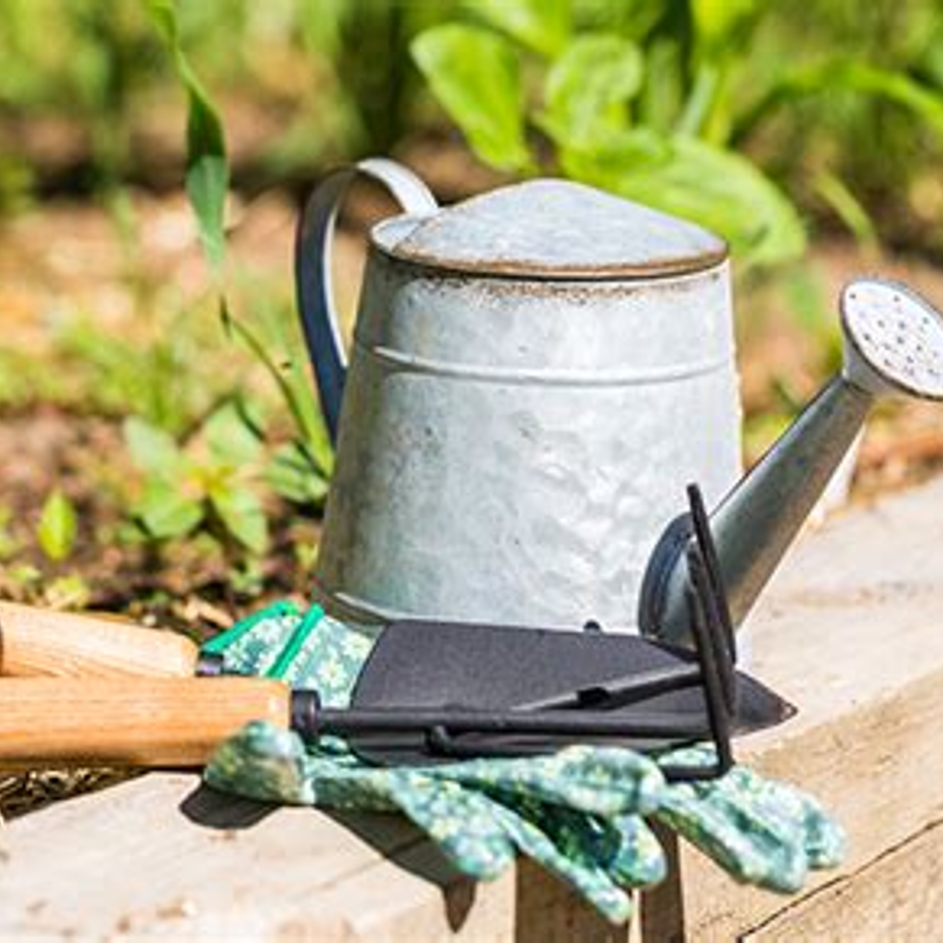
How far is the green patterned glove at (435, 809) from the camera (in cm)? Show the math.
Opposite edges: (232, 737), (666, 873)
True span: about 14.5 cm
Span in the image = sqrt((666 - 232)^2 + (873 - 737)^2) = 455 px
Focal length: about 4450 px
Distance = focal length * true span / span in the image = 4450 * 14.5 / 455 = 141.8 cm
